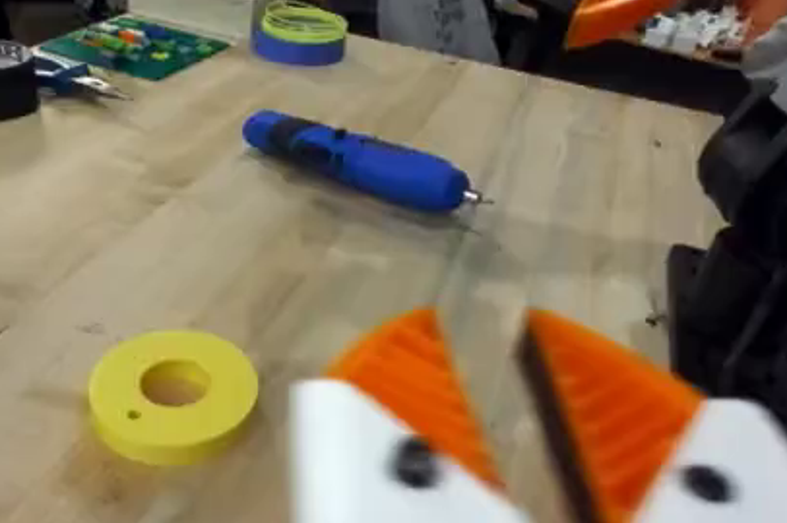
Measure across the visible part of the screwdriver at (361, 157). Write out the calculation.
Physical size ~ 4.5 cm
Opposite edges: (352, 188), (369, 136)
Size in the image = sqrt((369 - 352)**2 + (188 - 136)**2) = 55 px
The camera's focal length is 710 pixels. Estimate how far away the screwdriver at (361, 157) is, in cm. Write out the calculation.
Distance from the camera = focal length * physical size / size in the image = 710 * 4.5 / 55 = 58.1 cm
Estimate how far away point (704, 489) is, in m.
0.108
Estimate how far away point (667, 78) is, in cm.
173.6
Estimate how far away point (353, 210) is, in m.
0.582
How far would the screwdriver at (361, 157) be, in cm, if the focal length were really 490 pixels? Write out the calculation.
Distance from the camera = focal length * physical size / size in the image = 490 * 4.5 / 55 = 40.1 cm
